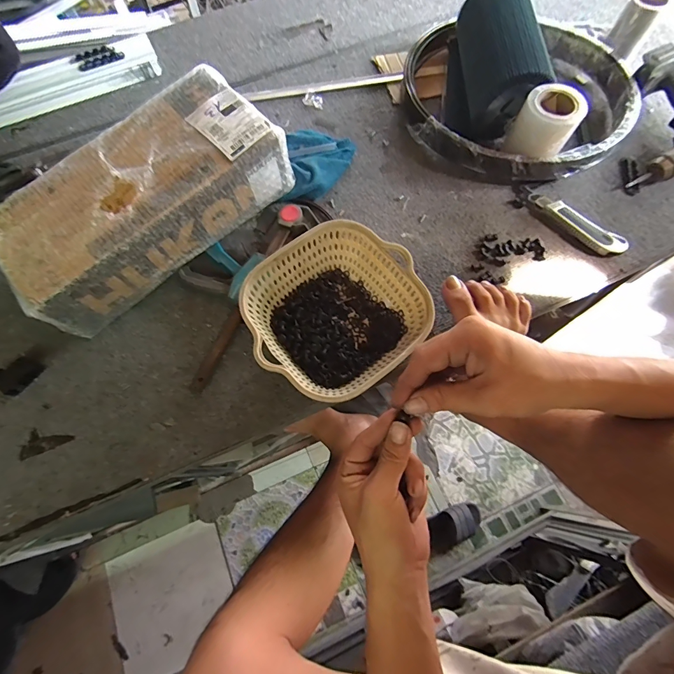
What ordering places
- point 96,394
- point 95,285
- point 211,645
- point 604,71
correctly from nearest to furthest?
point 211,645 → point 95,285 → point 96,394 → point 604,71

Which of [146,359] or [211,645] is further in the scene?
[146,359]

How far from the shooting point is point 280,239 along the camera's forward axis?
553 mm

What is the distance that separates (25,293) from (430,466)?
1452 millimetres

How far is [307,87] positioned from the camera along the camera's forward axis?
69.0 centimetres

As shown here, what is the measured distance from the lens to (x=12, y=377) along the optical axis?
48.3 cm

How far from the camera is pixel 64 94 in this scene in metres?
0.672

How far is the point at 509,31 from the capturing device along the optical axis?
22.13 inches

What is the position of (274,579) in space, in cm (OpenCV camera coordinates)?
(-7.7, 29.6, 45.1)

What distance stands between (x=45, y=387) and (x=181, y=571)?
4.120 ft

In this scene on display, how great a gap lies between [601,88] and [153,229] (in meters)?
0.820

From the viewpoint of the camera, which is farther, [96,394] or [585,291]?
[585,291]

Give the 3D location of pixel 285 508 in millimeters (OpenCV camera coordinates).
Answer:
(-207, 680, 1466)

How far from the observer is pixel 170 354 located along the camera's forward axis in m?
0.498

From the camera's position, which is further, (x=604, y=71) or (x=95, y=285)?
(x=604, y=71)

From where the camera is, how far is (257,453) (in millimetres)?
1324

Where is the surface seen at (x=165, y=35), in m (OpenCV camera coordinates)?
(-0.377, -0.660, 0.770)

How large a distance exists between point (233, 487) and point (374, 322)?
1.255 meters

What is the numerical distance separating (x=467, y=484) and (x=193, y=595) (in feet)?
3.723

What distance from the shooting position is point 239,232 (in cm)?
57.0

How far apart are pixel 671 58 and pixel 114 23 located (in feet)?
6.313

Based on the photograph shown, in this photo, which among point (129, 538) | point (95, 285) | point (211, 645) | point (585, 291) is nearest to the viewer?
point (211, 645)

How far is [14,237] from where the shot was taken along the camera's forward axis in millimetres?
433
